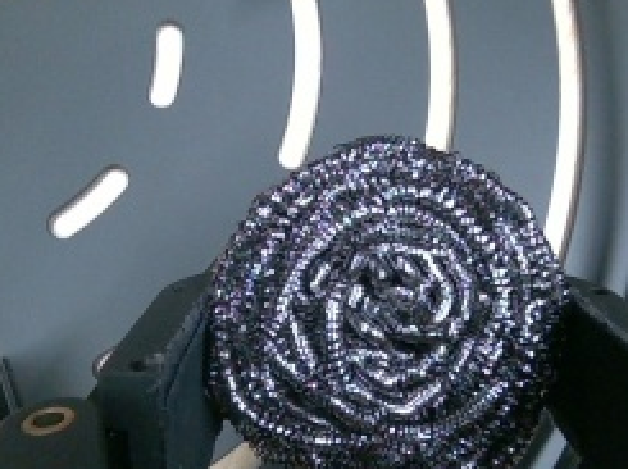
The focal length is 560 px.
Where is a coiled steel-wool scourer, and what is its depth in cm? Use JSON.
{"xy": [390, 288], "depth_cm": 8.2}
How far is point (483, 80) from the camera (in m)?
0.168
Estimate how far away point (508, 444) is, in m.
0.084
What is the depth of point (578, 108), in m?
0.169
